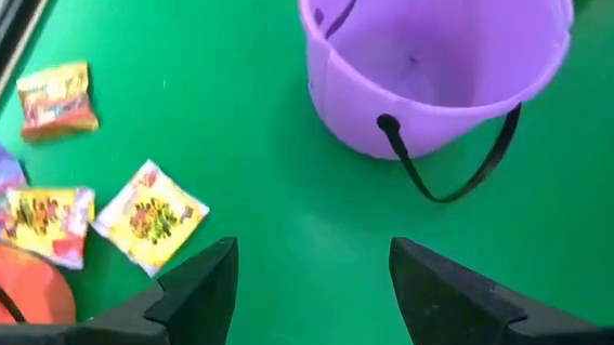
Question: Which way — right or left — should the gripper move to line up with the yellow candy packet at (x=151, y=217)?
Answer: left

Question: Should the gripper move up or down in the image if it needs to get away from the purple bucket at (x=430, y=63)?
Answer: down

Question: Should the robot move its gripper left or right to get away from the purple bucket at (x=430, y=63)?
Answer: left

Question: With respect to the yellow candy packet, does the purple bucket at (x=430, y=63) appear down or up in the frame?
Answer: up

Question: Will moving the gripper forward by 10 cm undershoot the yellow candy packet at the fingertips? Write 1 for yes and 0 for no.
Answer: 1

